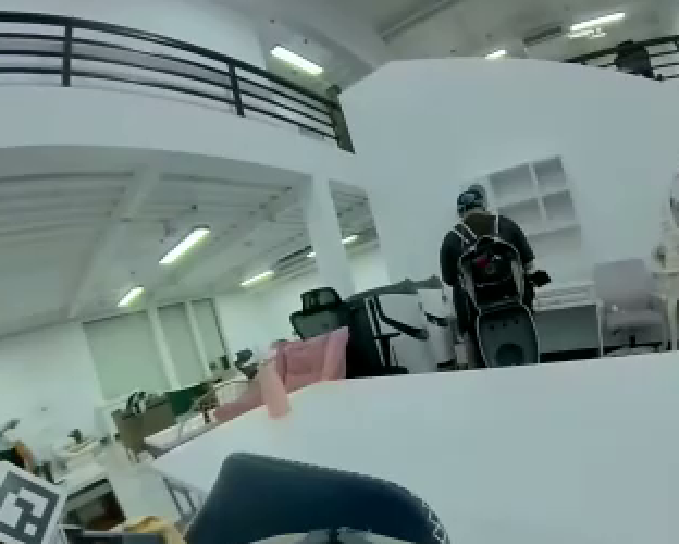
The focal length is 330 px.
### Please compute the straight-line distance between the spot at pixel column 468, row 140 and the spot at pixel column 331, row 264. Answer in m. A rough figure will do. Number only.
1.9

### quick q: the spot at pixel column 136, row 325 farther from cam than the white table at column 621, row 453? (Y/N)
If something is missing from the image, reply "n/a".
Y

